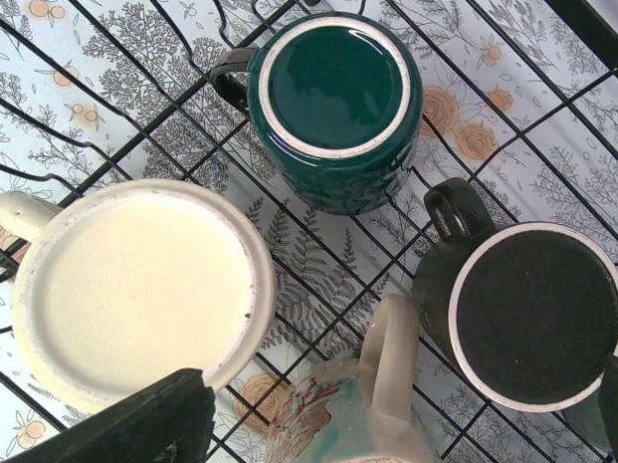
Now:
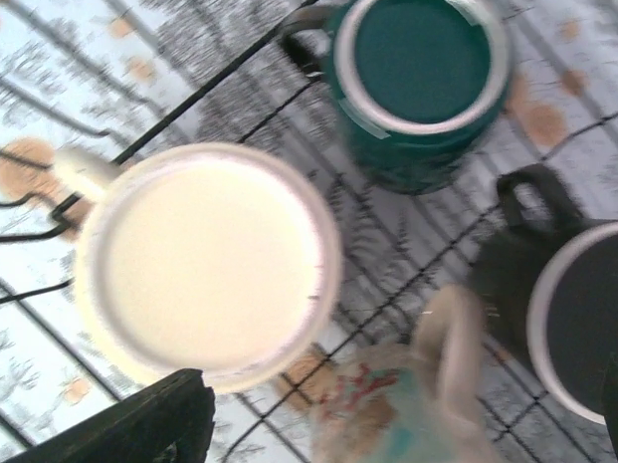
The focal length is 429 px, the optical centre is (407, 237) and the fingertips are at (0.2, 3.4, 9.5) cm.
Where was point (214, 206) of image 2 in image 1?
[148, 236]
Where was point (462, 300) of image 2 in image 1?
[398, 309]
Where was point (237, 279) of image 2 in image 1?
[174, 303]
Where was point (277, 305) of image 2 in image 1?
[214, 326]
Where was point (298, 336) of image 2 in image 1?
[234, 353]
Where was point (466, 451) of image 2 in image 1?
[396, 447]
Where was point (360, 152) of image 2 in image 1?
[295, 179]
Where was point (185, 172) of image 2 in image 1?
[120, 208]
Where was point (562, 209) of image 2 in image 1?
[476, 217]
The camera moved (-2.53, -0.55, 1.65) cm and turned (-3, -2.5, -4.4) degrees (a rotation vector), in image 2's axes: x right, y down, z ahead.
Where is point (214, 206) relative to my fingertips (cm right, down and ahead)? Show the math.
In image 1: (148, 236)
Lens distortion: small
With the camera's turn undone = (148, 236) rotated by (3, 2.5, 4.4) degrees = (174, 195)
Shift in x = 174 − 214 = -40 px
Pixels from centre = 174 − 407 = -233 px
Depth = (focal length × move right − pixels from centre × move ahead) / shift = (429 × (-2.53) − (-233) × 1.65) / (-40) = (-1085.37 − (-384.45)) / (-40) = -700.92 / (-40) = 17.5 cm
Right of the camera = (x − centre x) × depth / focal length = (214 − 407) × 17.5 / 429 = -7.9 cm
Down from the camera = (y − centre y) × depth / focal length = (206 − 237) × 17.5 / 429 = -1.3 cm
Offset = (right, down, depth) − fingertips = (-7.9, -1.3, 17.5) − (0.2, 3.4, 9.5) = (-8.1, -4.7, 8.0) cm
Would the fingertips close on that exact spot? no
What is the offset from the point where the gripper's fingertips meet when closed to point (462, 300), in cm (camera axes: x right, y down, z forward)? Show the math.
In image 1: (398, 309)
Lens distortion: small
With the camera's turn undone = (398, 309) rotated by (3, 2.5, 4.4) degrees = (412, 286)
Shift in x = 412 − 462 = -50 px
Pixels from centre = 412 − 407 = 5 px
Depth = (focal length × move right − pixels from centre × move ahead) / shift = (429 × (-2.53) − 5 × 1.65) / (-50) = (-1085.37 − 8.25) / (-50) = -1093.62 / (-50) = 21.9 cm
Right of the camera = (x − centre x) × depth / focal length = (462 − 407) × 21.9 / 429 = 2.8 cm
Down from the camera = (y − centre y) × depth / focal length = (300 − 237) × 21.9 / 429 = 3.2 cm
Offset = (right, down, depth) − fingertips = (2.8, 3.2, 21.9) − (0.2, 3.4, 9.5) = (2.6, -0.2, 12.4) cm
Would the fingertips close on that exact spot? no
